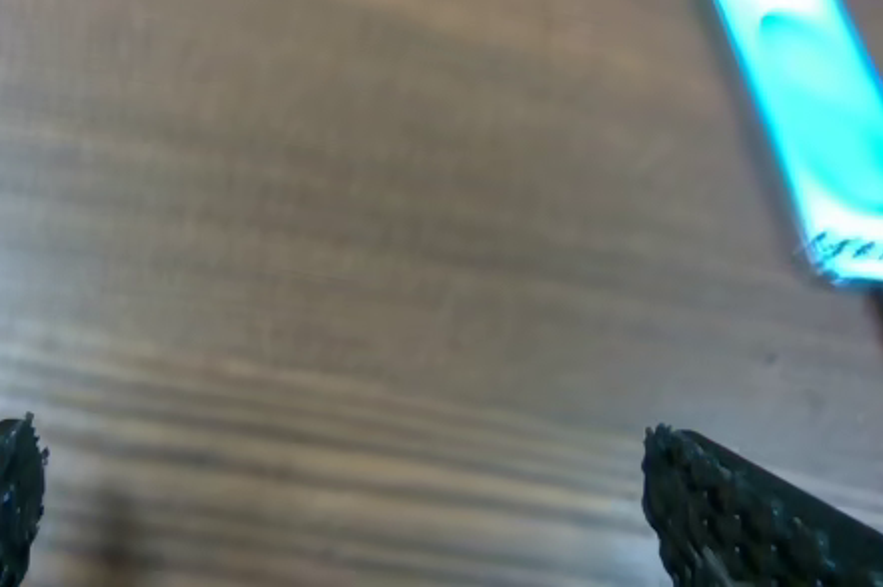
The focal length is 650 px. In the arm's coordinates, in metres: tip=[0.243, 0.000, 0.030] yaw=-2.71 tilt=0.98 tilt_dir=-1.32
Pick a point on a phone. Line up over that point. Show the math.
Phone: pixel (882, 240)
Spot straight below the gripper: (294, 492)
Error right in the image: about 0.193 m
Error up in the image: about 0.085 m
Image right, in the arm's axes = (cos(yaw), sin(yaw)) = (cos(-2.71), sin(-2.71)) = (-0.908, -0.418)
Image up, in the arm's axes = (-sin(yaw), cos(yaw)) = (0.418, -0.908)
Move = error right * image right + error up * image up = 0.193 * (-0.908, -0.418) + 0.085 * (0.418, -0.908) = (-0.140, -0.158) m
Target = tip + move = (0.243, 0.000) + (-0.140, -0.158) = (0.103, -0.158) m
Length of the move = sqrt((-0.140)^2 + (-0.158)^2) = 0.211 m
Lined up to begin with (within 0.02 m)? 0.211 >= 0.02, so no
